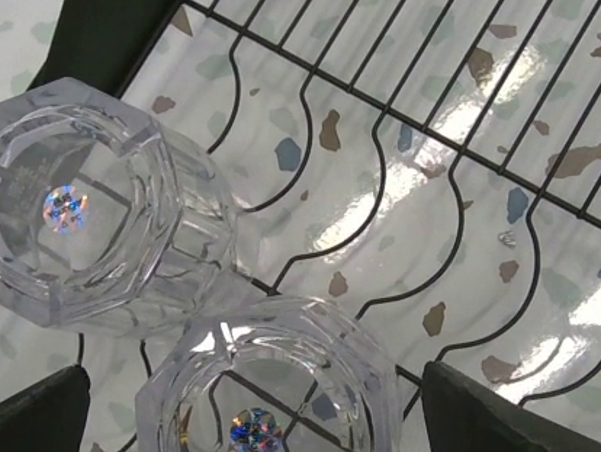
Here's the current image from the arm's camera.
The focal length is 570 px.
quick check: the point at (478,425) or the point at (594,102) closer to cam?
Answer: That would be the point at (478,425).
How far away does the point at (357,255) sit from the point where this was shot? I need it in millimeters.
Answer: I'd estimate 254 mm.
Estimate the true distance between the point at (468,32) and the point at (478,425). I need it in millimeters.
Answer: Somewhere around 213 mm.
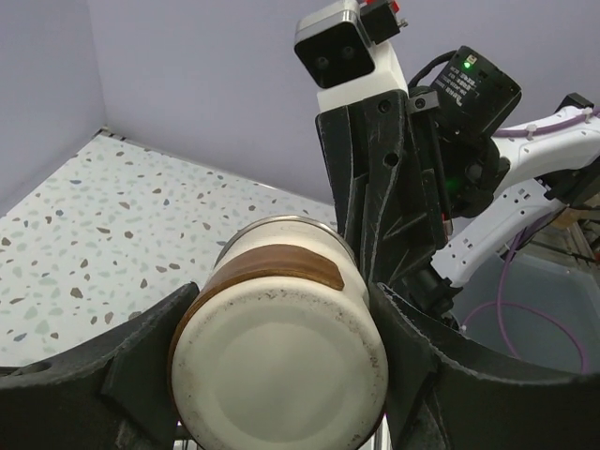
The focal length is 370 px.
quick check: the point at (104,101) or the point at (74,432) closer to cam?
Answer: That would be the point at (74,432).
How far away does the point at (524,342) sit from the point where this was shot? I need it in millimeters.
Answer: I'd estimate 730 mm.
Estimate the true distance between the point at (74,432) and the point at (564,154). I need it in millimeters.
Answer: Somewhere around 492 mm.
